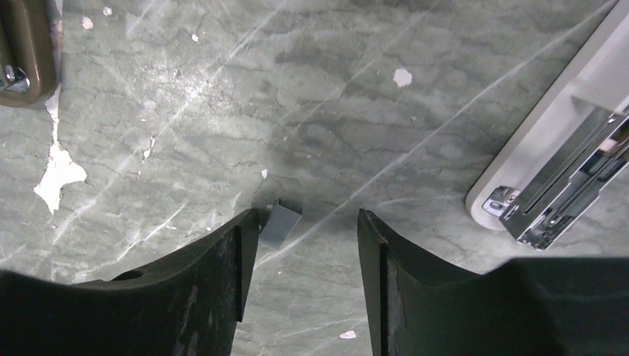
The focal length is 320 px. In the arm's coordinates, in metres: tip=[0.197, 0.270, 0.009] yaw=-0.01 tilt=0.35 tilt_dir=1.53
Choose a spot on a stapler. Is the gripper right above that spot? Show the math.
Stapler: pixel (27, 62)
Spot straight below the gripper: (308, 212)
Offset right in the picture ≈ -0.093 m
Offset up in the picture ≈ 0.070 m
Picture right, in the arm's axes = (cos(yaw), sin(yaw)) = (cos(-0.01), sin(-0.01)) = (1.000, -0.010)
Picture up, in the arm's axes = (-sin(yaw), cos(yaw)) = (0.010, 1.000)
Move = offset right × picture right + offset up × picture up = -0.093 × (1.000, -0.010) + 0.070 × (0.010, 1.000) = (-0.092, 0.071) m
Goal = tip + move = (0.197, 0.270) + (-0.092, 0.071) = (0.105, 0.341) m
Length of the move = √((-0.092)² + 0.071²) = 0.116 m
Lined up (within 0.02 m)? 0.116 ≥ 0.02, so no
